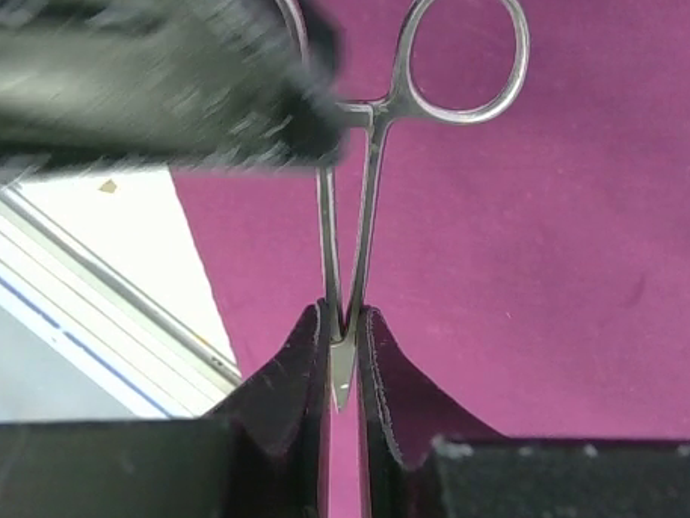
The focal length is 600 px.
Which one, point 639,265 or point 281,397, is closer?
point 281,397

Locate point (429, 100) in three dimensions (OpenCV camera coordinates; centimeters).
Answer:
(2.9, -5.5, 20.4)

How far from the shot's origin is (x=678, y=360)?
0.713 feet

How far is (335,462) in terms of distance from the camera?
0.35 m

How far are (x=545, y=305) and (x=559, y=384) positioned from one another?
4.1 centimetres

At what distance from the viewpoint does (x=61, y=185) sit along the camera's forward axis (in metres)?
0.33

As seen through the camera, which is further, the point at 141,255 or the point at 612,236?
the point at 141,255

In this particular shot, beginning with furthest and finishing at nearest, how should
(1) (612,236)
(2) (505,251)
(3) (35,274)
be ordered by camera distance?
(3) (35,274), (2) (505,251), (1) (612,236)

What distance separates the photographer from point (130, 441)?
0.03 m

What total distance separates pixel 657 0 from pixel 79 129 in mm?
153

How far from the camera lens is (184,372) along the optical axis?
0.38 m

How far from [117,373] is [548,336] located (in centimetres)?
30.2

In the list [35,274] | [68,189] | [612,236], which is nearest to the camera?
[612,236]

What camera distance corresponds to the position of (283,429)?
2.96 inches

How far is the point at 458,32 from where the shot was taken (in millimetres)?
187

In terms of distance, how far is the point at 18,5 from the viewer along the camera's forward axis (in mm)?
78

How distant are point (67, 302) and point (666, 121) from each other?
364 millimetres

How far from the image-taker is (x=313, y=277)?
276 mm

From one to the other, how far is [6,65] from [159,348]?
0.31 m

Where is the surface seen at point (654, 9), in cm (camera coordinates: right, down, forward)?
(8.6, -6.9, 16.1)

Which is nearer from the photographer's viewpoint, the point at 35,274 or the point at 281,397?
the point at 281,397

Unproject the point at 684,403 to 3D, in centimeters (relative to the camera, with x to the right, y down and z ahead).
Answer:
(13.1, 5.6, 22.6)

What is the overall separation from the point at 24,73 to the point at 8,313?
1.339 ft
